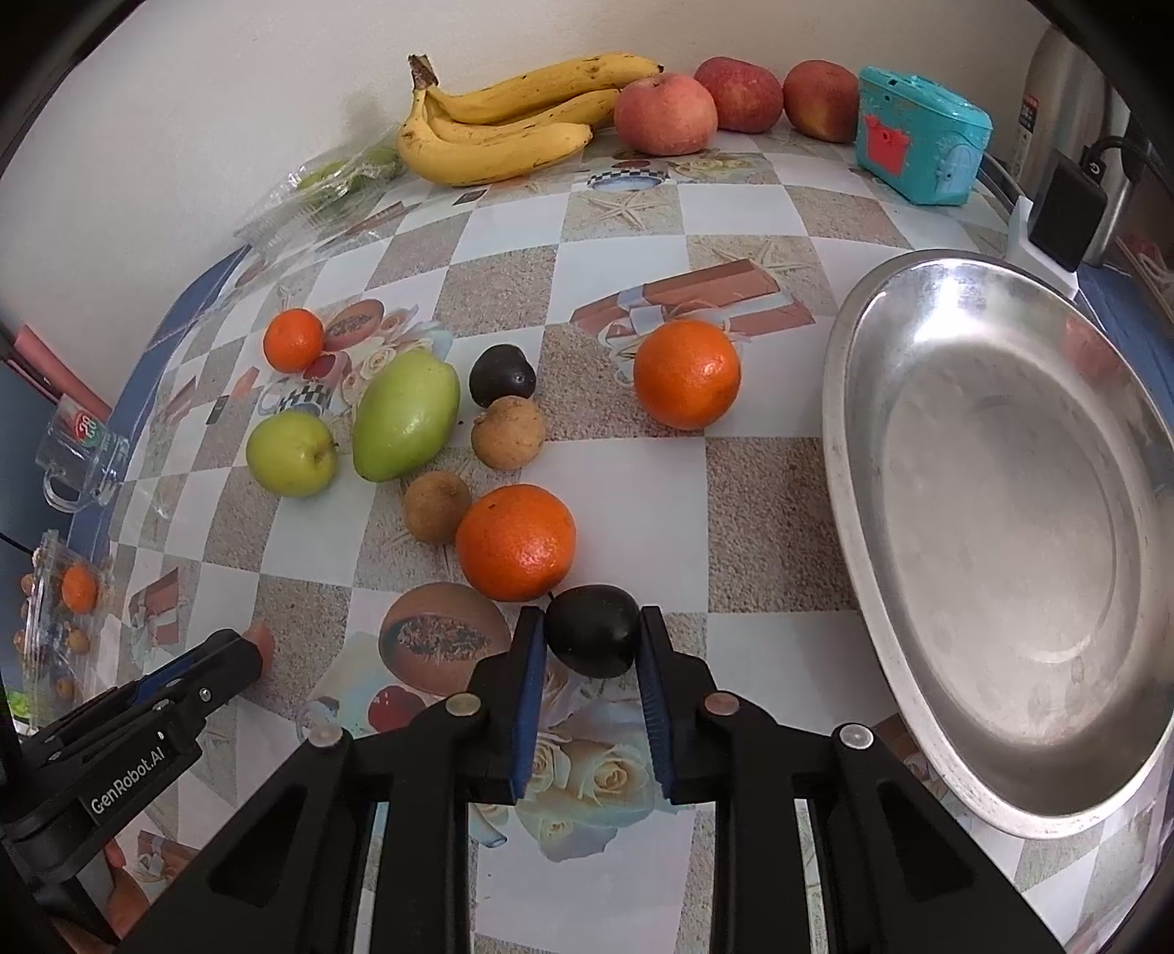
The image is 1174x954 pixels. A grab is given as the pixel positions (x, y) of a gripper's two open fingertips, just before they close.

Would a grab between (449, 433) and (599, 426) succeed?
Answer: No

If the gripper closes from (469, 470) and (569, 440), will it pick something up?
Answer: Yes

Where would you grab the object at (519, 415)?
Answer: [[461, 485], [572, 408]]

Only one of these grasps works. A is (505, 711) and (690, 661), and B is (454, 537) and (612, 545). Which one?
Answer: B

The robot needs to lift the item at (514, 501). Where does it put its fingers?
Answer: [[467, 625], [588, 484]]

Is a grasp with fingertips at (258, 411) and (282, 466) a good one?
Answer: No

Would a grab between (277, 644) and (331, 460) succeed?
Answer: No

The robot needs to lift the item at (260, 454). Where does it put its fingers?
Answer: [[272, 522], [340, 409]]

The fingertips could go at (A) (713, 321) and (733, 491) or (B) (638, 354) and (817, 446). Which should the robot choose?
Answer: A

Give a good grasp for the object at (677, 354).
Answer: [[608, 398], [768, 397]]

